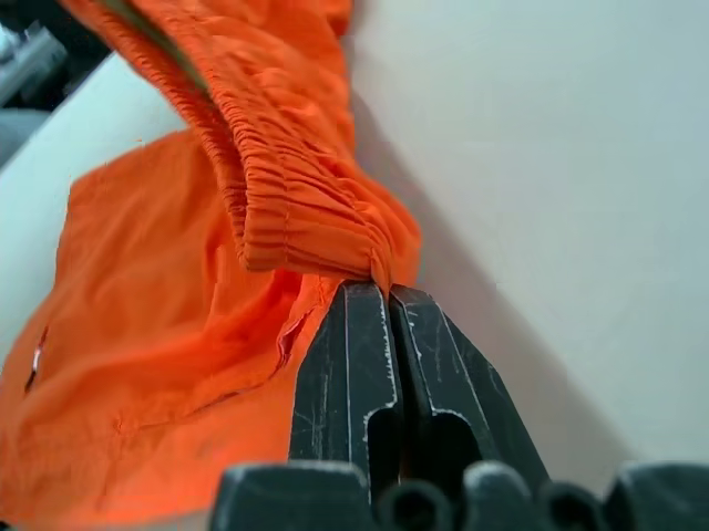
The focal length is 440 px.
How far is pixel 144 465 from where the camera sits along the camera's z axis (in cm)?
17.7

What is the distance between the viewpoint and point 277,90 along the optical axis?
0.138m

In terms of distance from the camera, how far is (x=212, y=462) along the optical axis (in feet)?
0.524

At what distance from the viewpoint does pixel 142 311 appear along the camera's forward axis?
22.6 centimetres

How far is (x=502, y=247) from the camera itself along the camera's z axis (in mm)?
161

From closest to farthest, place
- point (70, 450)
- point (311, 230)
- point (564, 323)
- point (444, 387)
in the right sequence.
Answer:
point (444, 387)
point (311, 230)
point (564, 323)
point (70, 450)

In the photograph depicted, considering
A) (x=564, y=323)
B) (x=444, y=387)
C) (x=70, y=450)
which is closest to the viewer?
(x=444, y=387)

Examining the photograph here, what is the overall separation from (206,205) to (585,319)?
7.84 inches

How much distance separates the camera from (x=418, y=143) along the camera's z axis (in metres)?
0.211

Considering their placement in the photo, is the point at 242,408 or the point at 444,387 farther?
the point at 242,408

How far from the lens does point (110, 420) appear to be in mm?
199

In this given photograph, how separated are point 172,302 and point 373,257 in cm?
15.9

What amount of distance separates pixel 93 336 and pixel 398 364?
0.726 feet

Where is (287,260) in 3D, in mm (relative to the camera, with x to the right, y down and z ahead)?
(-13, -1, 90)

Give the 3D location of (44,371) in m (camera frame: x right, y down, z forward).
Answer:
(-0.164, 0.058, 0.233)

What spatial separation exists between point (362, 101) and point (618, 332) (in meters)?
0.179

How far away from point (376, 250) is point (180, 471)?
5.24 inches

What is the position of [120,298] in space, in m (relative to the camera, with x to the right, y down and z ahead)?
(-0.126, 0.019, 0.239)

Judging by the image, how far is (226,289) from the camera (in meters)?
0.191

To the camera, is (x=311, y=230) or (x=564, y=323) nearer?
(x=311, y=230)

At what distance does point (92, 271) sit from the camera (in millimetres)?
261

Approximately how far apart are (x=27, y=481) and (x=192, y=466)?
94 mm
